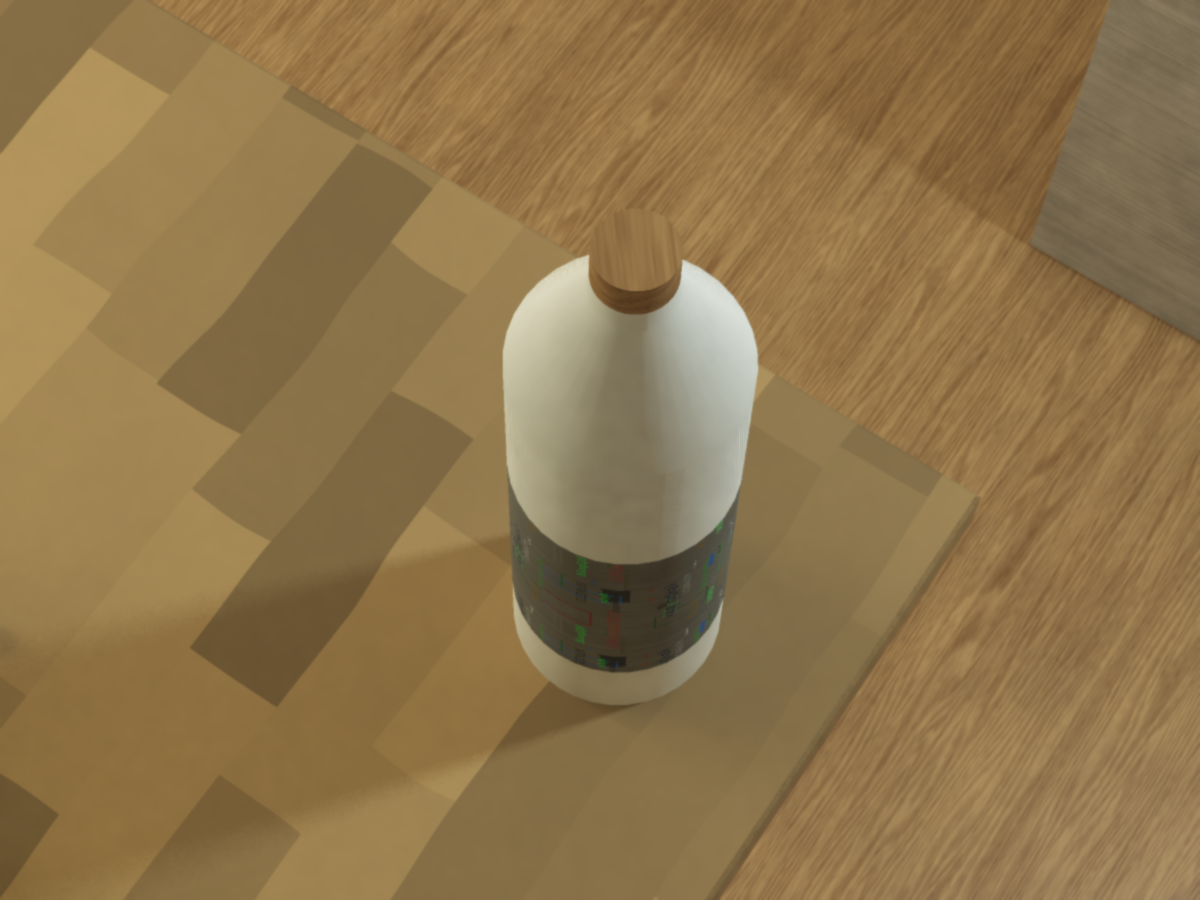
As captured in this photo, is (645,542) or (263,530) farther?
(263,530)

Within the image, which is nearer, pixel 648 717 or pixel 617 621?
pixel 617 621

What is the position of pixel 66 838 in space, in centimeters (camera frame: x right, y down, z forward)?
(-21.7, 15.8, 107.1)

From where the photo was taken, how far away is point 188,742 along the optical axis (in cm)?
108.9

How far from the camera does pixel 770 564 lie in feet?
3.692

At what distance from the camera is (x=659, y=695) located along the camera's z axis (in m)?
1.098

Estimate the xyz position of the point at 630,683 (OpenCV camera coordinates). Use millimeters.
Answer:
(12, 95, 1074)

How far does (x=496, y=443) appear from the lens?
1147 millimetres

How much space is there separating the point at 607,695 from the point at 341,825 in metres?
0.121

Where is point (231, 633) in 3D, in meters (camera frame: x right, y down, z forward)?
(-0.155, 0.077, 1.109)

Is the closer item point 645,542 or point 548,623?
point 645,542

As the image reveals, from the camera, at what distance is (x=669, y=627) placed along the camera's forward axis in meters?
1.027

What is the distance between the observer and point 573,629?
1029mm

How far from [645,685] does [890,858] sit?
1002 mm

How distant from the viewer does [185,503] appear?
3.719ft

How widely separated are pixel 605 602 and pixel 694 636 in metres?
0.076

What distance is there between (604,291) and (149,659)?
35.7 cm

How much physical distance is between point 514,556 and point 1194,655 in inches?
47.18

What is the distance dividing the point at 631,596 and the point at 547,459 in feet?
0.347

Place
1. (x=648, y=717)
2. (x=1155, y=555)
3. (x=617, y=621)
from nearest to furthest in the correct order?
(x=617, y=621) < (x=648, y=717) < (x=1155, y=555)

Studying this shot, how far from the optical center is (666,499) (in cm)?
90.8

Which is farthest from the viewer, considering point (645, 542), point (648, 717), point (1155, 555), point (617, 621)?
point (1155, 555)

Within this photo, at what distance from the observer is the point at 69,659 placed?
110.3 cm
